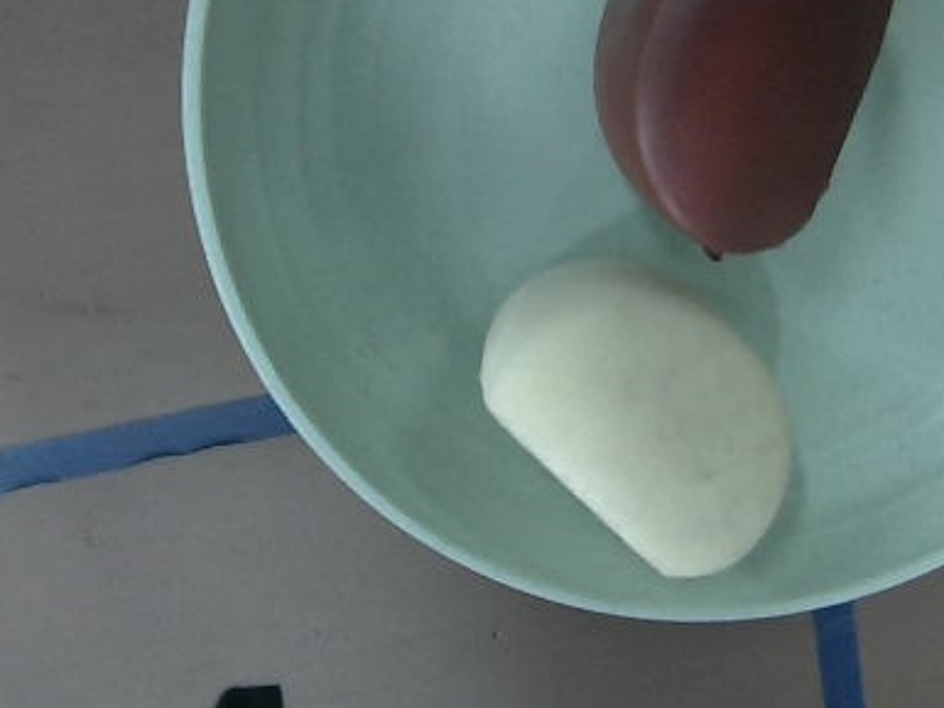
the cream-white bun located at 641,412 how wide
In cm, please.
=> 4.2 centimetres.
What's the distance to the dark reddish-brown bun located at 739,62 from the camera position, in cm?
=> 18.2 centimetres.
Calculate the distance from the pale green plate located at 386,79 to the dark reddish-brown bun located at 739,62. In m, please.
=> 0.069 metres.
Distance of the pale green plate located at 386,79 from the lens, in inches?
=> 8.4 inches.
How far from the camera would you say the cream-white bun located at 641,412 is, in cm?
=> 20.1 centimetres.
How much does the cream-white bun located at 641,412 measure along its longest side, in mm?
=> 64 millimetres.
